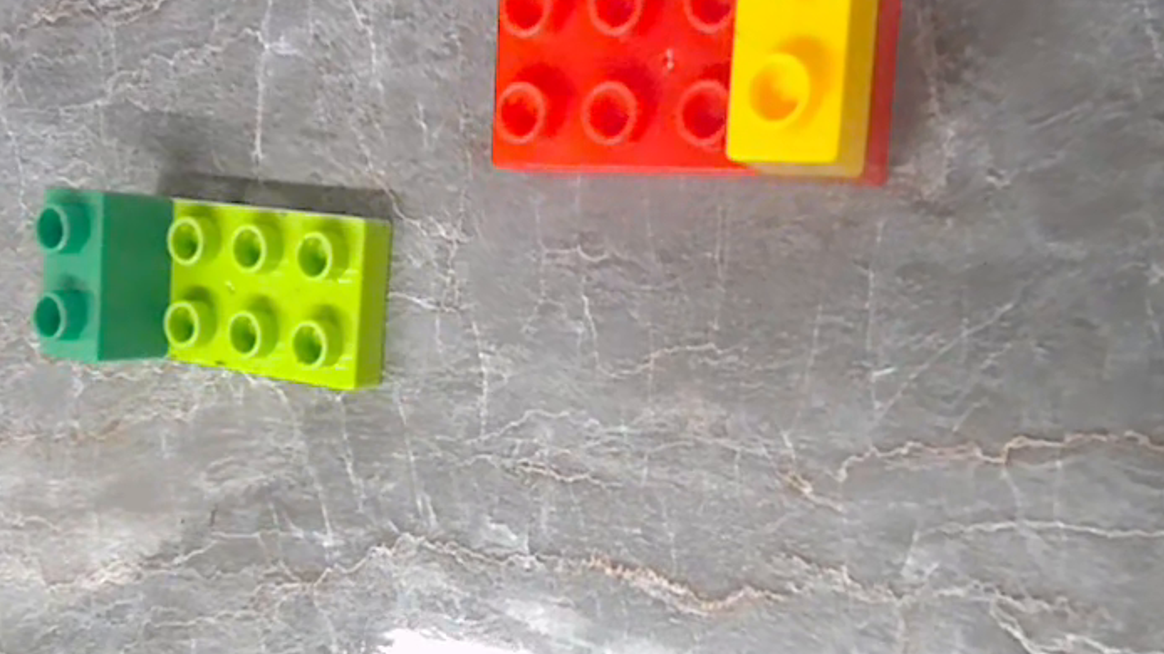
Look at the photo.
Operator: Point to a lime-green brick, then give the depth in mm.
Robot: (275, 295), 227 millimetres
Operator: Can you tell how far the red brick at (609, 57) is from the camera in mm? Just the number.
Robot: 184
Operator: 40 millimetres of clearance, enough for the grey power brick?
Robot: not in this picture
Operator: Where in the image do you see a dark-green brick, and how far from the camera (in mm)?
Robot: (99, 277), 222 millimetres
